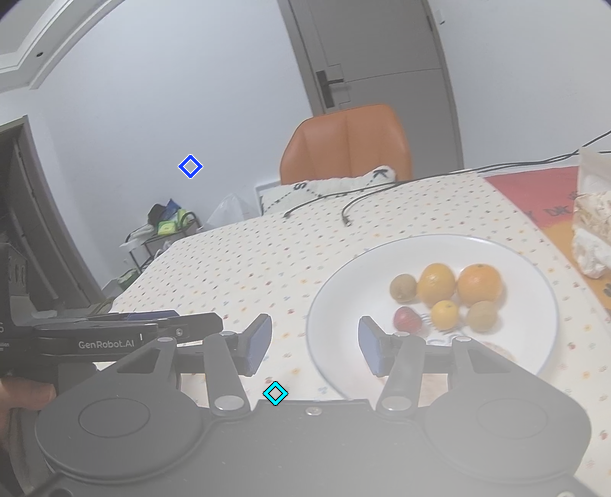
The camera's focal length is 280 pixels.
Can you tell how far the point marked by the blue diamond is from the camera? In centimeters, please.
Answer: ~179.5 centimeters
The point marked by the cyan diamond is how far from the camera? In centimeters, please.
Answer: ~21.8 centimeters
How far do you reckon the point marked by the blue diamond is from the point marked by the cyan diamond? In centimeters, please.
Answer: ~191.9 centimeters
